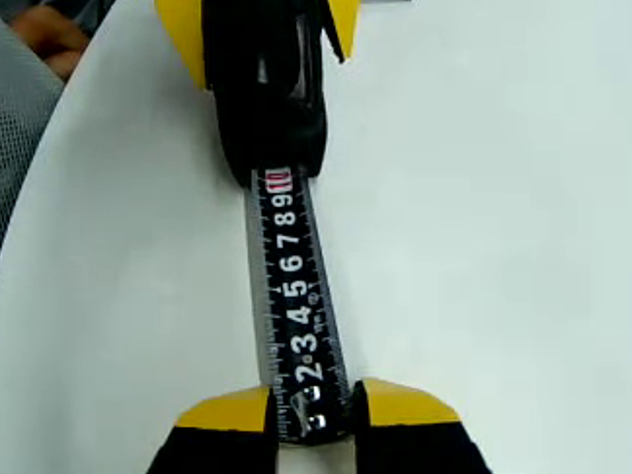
For this image, is the blade at pixel x=297, y=295 less than 25 cm away from the camera? Yes or no?
yes
Find which of the surface at x=80, y=36 and the surface at x=580, y=264 lies farther from the camera.
surface at x=80, y=36
Work out how far the surface at x=315, y=326 is from the camera's viewpoint. Give it in cm. Digits only.
13.0
Depth estimate for the surface at x=342, y=340, please. Give it in cm. Digits only.
14.1
Taking the surface at x=459, y=383 as the closer one, how much farther is the surface at x=268, y=196 (cm)? Digits only.
3.3
What is the distance between the camera and the surface at x=34, y=194 (cm)? Digits only.
19.1
